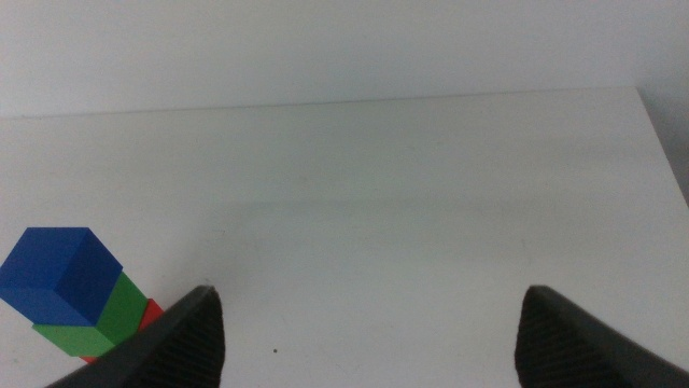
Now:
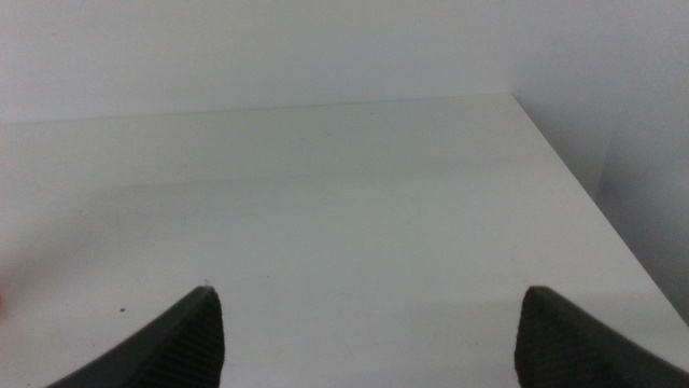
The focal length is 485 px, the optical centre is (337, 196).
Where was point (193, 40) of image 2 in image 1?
[303, 40]
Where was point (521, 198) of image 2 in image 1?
[636, 248]
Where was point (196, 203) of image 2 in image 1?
[319, 229]
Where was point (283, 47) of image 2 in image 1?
[393, 46]
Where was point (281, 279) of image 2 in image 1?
[404, 331]
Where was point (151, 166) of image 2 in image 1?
[272, 177]
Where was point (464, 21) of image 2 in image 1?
[593, 17]
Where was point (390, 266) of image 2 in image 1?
[502, 326]
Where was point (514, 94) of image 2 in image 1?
[638, 87]
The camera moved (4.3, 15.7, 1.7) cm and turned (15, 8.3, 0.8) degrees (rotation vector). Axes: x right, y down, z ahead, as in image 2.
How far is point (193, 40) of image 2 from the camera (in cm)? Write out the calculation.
In image 1: (303, 40)
Lens distortion: small
Without the rotation = (303, 40) rotated by (-15, -8.3, -0.8) degrees = (233, 171)
Shift in y = 171 - 40 = 131 px
Pixels from centre = 171 - 196 = -25 px
Depth = (focal length × move down - pixels from centre × move ahead) / shift = (485 × 15.7 - (-25) × 1.7) / 131 = (7614.5 - (-42.5)) / 131 = 7657 / 131 = 58.5 cm
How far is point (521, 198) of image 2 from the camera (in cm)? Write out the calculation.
In image 1: (636, 248)
Lens distortion: small
Without the rotation = (636, 248) rotated by (-15, -8.3, -0.8) degrees = (562, 370)
Shift in y = 370 - 198 = 172 px
Pixels from centre = 370 - 196 = 174 px
Depth = (focal length × move down - pixels from centre × move ahead) / shift = (485 × 15.7 - 174 × 1.7) / 172 = (7614.5 - 295.8) / 172 = 7318.7 / 172 = 42.6 cm
